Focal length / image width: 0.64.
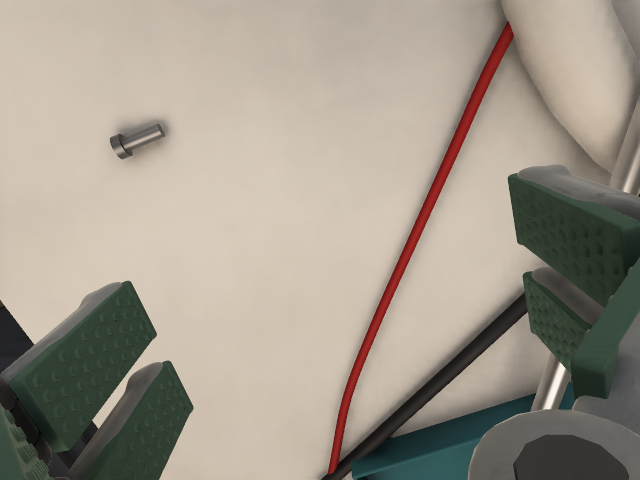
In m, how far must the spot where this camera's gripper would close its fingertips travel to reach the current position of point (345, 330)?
0.217

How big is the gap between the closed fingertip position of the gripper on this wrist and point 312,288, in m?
0.198

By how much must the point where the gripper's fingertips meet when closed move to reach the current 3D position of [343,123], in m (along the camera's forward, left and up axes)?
(0.155, -0.012, 0.099)

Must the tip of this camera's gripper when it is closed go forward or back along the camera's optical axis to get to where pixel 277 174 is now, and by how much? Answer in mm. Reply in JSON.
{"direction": "forward", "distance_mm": 167}

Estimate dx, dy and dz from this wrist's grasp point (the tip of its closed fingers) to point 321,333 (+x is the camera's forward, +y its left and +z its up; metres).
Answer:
(0.211, 0.002, -0.056)

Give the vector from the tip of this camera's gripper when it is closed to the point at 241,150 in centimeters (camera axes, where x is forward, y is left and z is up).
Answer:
(16.1, 5.8, 8.2)

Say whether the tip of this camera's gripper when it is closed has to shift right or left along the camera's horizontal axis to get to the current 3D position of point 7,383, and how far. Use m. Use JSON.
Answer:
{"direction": "left", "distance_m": 0.071}

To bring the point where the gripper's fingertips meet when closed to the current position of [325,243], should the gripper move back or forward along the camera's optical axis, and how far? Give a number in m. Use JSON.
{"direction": "forward", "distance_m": 0.184}

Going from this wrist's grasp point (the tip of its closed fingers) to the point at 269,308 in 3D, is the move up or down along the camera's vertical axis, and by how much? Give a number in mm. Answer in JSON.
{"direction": "down", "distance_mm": 35}

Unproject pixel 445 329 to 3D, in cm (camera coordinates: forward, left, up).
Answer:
(33.6, -10.1, -7.2)

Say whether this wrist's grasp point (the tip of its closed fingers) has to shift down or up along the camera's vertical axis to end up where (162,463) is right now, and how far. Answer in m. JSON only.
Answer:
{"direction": "down", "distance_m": 0.044}

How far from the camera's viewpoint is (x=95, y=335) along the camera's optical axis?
4.20 inches

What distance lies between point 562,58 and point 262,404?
335mm

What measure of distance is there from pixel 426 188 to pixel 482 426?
0.678 feet

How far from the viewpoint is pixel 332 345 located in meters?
0.342

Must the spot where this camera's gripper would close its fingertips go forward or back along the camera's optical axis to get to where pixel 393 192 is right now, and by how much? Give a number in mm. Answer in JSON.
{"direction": "forward", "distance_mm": 170}

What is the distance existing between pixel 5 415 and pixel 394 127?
0.844 ft

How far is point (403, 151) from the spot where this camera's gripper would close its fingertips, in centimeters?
18.8

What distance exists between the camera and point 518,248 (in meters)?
0.311

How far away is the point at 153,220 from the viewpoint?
1.007 feet
